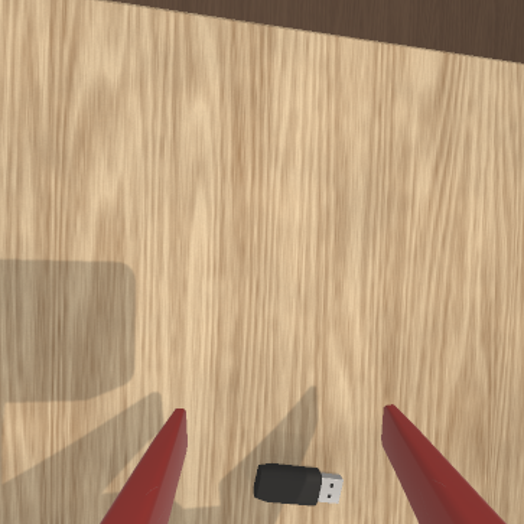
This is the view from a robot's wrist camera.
Relative to the camera, the plug sits at a depth of 17.5 cm.
Relative to the camera, pixel <306, 241> sits at a depth of 18.0 cm.
The left-right offset of the plug with respect to the end effector is 0.8 cm right.
In this image, pixel <306, 241> sits on the gripper's right.
Seen from the hand camera, aiming at the plug calls for a shift down.
In the end effector frame, the vertical misalignment between the approach axis and pixel <306, 241> is 5.7 cm up.
